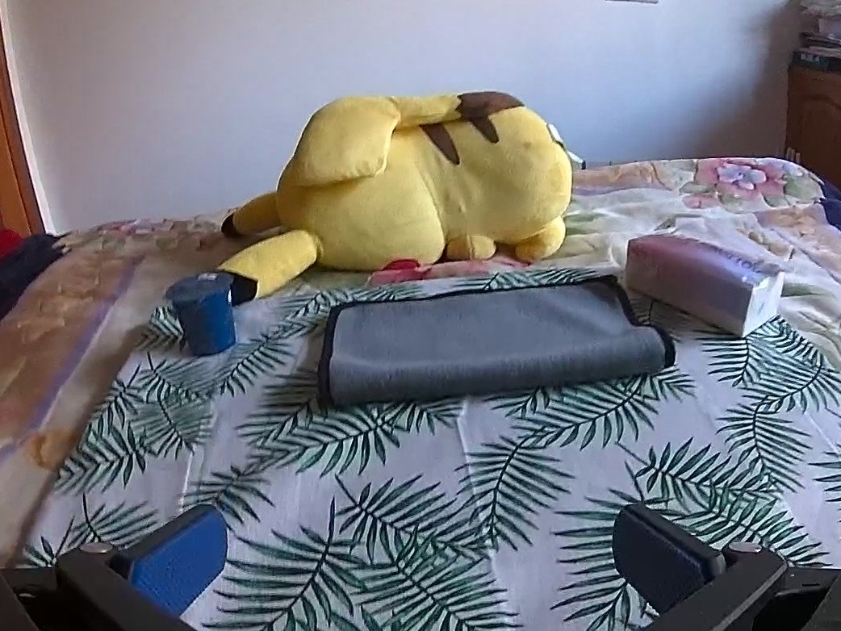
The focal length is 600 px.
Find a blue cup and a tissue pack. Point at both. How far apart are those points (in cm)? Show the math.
Blue cup: pixel (205, 313), depth ≈ 50.9 cm
Tissue pack: pixel (709, 285), depth ≈ 50.5 cm
Gap in the image plane ≈ 45.7 cm
Depth gap = 50.9 − 50.5 = 0.4 cm
Total distance = √(gap in the image plane² + depth gap²) = √(45.7² + 0.4²) = 45.7 cm
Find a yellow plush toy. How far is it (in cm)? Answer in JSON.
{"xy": [427, 192], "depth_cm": 68.7}
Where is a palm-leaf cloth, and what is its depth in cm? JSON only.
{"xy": [419, 499], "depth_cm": 35.9}
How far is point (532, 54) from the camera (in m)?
1.465
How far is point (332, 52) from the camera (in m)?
1.439
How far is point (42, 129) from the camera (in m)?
1.452
